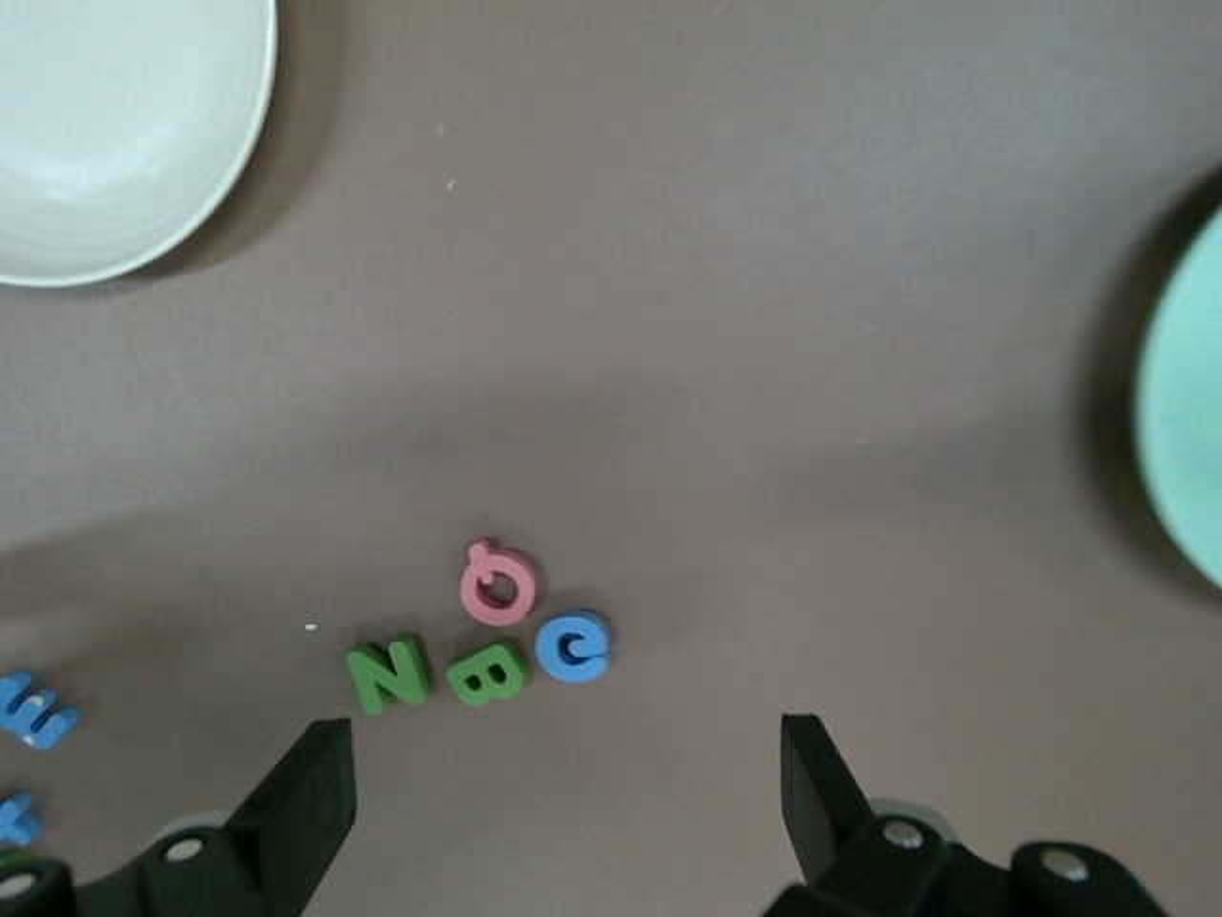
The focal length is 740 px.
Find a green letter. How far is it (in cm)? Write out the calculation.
Pixel: (396, 673)
Edge pixels: (356, 682), (427, 666)
Size in the image = sqrt((427 - 356)**2 + (682 - 666)**2) = 73 px
Physical size ~ 3.3 cm
Distance = focal length * physical size / size in the image = 740 * 3.3 / 73 = 33.5 cm
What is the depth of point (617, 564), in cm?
31.9
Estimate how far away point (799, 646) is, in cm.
32.2
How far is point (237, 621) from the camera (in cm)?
33.4
